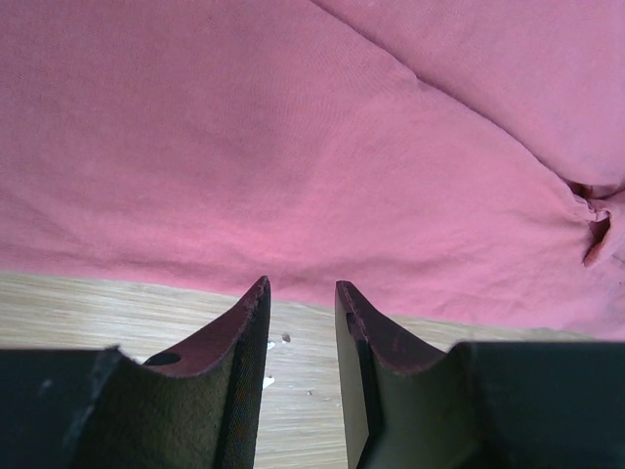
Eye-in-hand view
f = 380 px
lateral correction for the pink cloth @ (397, 147) ... Right
the pink cloth @ (397, 147) camera distance ... 18.9cm
